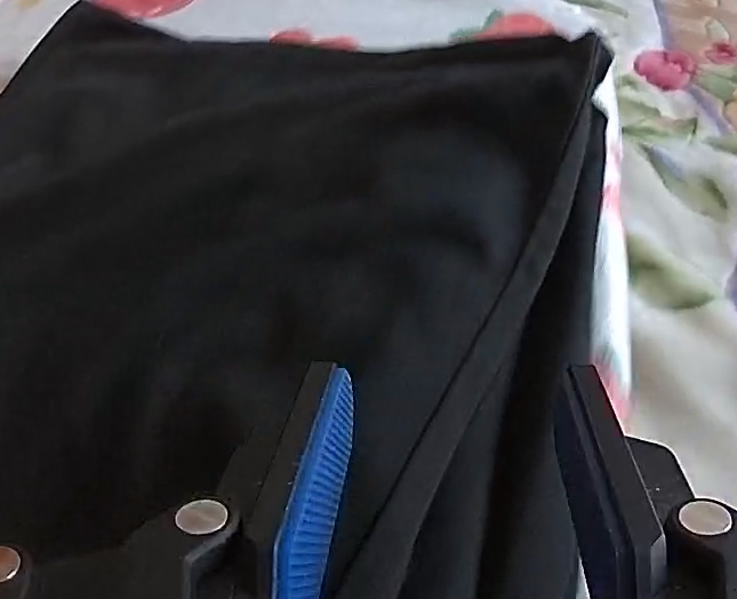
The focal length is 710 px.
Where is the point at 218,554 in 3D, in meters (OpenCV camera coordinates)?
(-0.018, 0.030, 0.077)

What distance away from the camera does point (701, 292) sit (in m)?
0.47

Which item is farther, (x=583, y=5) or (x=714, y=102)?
(x=583, y=5)

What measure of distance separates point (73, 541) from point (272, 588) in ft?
0.32

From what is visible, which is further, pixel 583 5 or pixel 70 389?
pixel 583 5

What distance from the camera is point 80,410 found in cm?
16.8

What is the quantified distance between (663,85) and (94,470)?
635 millimetres

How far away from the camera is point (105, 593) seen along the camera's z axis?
0.245 feet

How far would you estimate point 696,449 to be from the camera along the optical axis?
38.1 cm

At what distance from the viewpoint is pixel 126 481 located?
0.505ft

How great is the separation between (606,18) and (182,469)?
72.1 centimetres

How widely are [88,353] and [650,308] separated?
0.39 m

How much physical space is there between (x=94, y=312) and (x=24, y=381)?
0.092ft

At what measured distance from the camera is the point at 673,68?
64.0 centimetres

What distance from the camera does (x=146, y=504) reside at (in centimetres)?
14.9

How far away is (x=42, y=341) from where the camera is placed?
0.601 feet

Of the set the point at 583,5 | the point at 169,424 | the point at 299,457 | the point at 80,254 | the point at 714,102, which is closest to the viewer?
the point at 299,457

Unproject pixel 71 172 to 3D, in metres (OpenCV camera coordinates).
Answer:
(-0.101, -0.040, 0.220)

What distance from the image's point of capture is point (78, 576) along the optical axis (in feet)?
0.25

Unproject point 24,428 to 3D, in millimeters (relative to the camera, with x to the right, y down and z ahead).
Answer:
(-90, 35, 167)

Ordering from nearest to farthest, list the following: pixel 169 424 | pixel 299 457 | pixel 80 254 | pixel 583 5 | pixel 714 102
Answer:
pixel 299 457
pixel 169 424
pixel 80 254
pixel 714 102
pixel 583 5

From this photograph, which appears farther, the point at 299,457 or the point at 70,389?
the point at 70,389

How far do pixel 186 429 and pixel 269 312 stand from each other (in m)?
0.04
